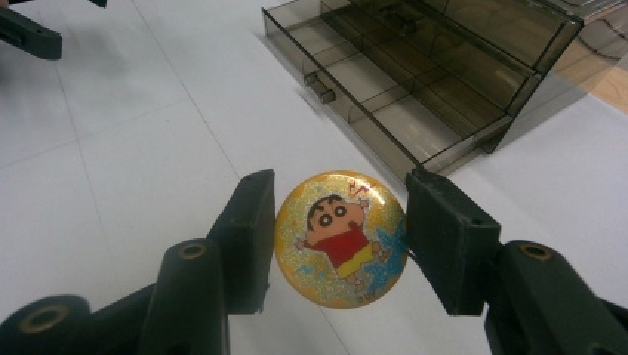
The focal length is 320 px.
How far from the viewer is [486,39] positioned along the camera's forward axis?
8.04 inches

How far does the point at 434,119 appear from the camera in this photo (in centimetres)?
25.9

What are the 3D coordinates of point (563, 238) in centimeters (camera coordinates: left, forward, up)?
(-15.8, 20.2, -3.9)

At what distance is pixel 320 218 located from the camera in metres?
0.088

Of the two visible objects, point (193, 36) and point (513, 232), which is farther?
point (193, 36)

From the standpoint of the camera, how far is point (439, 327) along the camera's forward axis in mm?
174

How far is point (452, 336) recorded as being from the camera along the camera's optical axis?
17.1cm

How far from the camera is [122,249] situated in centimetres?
19.9

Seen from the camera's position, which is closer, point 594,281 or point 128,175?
point 594,281

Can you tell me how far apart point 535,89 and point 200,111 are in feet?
0.784

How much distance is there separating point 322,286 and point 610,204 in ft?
0.782

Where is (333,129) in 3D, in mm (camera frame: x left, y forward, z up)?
(-16, 256, 38)

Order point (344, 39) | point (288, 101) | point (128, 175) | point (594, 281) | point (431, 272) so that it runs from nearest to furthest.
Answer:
point (431, 272) → point (594, 281) → point (128, 175) → point (288, 101) → point (344, 39)

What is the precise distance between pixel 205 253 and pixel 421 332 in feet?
0.495

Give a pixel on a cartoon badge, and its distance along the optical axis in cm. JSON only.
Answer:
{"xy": [341, 237], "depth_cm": 8.7}

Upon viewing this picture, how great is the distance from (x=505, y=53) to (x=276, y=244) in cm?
19.3

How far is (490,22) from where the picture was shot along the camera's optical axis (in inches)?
7.79

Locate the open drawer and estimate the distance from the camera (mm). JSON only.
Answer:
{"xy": [385, 96], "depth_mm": 275}

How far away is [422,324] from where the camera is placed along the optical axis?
0.573 ft
